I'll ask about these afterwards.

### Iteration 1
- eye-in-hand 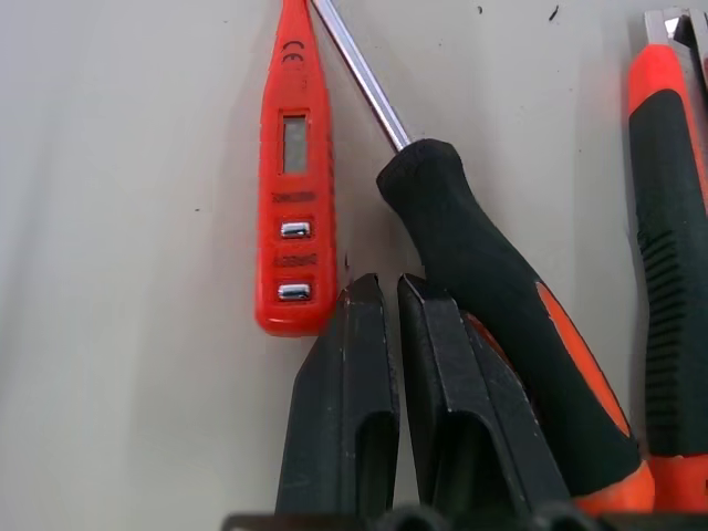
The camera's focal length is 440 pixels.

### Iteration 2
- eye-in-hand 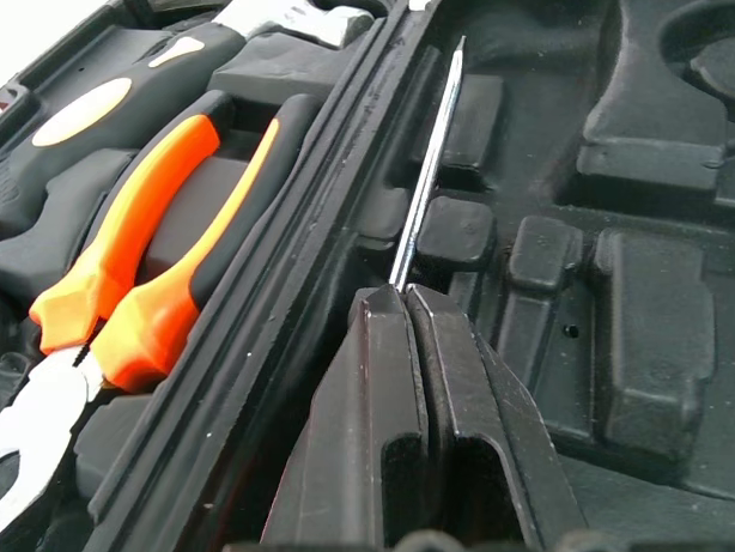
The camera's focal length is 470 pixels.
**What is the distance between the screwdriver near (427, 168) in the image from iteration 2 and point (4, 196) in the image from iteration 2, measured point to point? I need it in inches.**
A string stretched from the screwdriver near (427, 168) in the image from iteration 2 to point (4, 196) in the image from iteration 2 would measure 5.0 inches.

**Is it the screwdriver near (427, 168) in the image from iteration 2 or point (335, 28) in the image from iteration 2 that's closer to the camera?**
The nearer to the camera, of the screwdriver near (427, 168) in the image from iteration 2 and point (335, 28) in the image from iteration 2, is the screwdriver near (427, 168) in the image from iteration 2.

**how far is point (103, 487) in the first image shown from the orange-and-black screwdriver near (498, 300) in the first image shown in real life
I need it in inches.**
distance from the orange-and-black screwdriver near (498, 300) in the first image shown to point (103, 487) in the first image shown is roughly 3.5 inches

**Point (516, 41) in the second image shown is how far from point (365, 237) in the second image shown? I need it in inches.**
The distance of point (365, 237) in the second image shown from point (516, 41) in the second image shown is about 4.2 inches.

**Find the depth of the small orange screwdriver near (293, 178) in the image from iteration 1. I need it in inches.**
The distance from the camera to the small orange screwdriver near (293, 178) in the image from iteration 1 comes out to 3.8 inches.

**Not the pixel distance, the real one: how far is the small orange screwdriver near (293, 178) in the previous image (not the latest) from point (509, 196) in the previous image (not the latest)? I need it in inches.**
As the crow flies, the small orange screwdriver near (293, 178) in the previous image (not the latest) to point (509, 196) in the previous image (not the latest) is 2.1 inches.

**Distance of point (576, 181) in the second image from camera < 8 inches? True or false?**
true

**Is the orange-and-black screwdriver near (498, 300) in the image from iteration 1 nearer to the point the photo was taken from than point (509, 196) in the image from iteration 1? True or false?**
true

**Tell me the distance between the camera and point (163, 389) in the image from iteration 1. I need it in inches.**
The camera sees point (163, 389) in the image from iteration 1 at a depth of 3.7 inches.

